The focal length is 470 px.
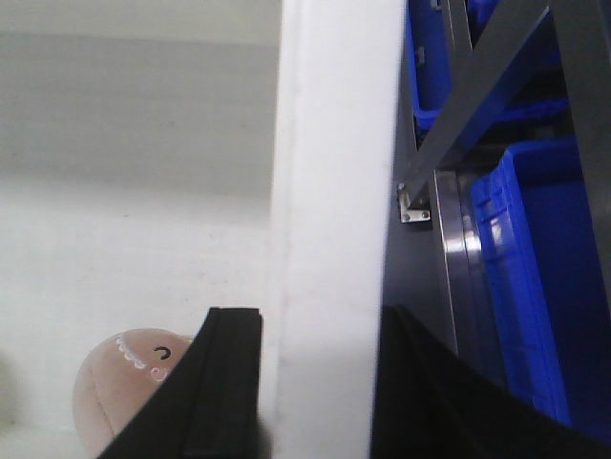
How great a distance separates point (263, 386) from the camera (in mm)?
78

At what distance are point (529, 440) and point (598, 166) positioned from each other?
0.307m

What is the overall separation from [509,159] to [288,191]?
0.654 m

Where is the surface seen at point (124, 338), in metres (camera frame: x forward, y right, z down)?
(0.282, -0.106, 0.074)

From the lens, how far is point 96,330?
302 millimetres

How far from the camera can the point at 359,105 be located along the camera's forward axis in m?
0.079

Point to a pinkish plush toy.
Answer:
(119, 388)

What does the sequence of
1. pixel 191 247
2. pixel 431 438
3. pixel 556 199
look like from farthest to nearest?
pixel 556 199
pixel 191 247
pixel 431 438

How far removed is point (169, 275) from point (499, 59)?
36.6 centimetres

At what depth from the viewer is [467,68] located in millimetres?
563

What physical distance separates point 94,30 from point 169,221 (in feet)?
0.443

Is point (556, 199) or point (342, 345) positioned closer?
point (342, 345)

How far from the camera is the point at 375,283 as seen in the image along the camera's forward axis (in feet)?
0.255

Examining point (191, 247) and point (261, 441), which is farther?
point (191, 247)

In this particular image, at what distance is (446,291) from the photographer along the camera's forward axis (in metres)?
0.808

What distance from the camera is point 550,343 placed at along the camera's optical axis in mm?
591

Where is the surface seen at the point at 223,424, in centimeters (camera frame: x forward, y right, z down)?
(7.3, -1.2, 3.2)

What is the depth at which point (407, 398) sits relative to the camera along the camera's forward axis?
84mm
